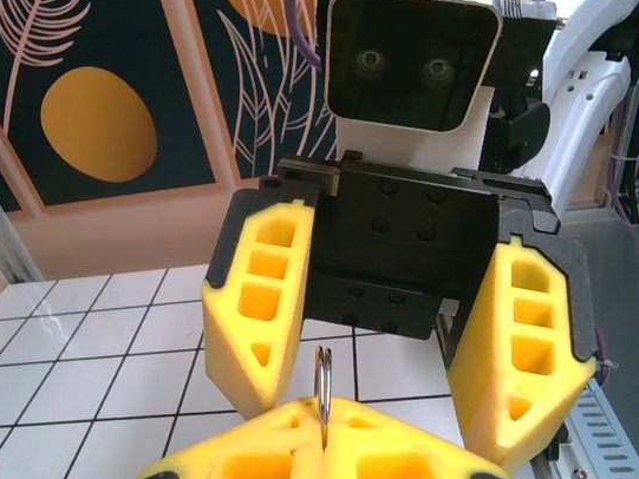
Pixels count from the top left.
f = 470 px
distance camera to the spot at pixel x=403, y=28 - 0.118m
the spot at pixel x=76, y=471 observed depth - 0.465m
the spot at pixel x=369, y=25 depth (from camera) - 0.119m
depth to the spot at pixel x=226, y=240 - 0.135m
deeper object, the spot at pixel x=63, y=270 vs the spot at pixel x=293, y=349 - The spot at pixel x=63, y=270
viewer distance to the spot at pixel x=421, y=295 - 0.176m
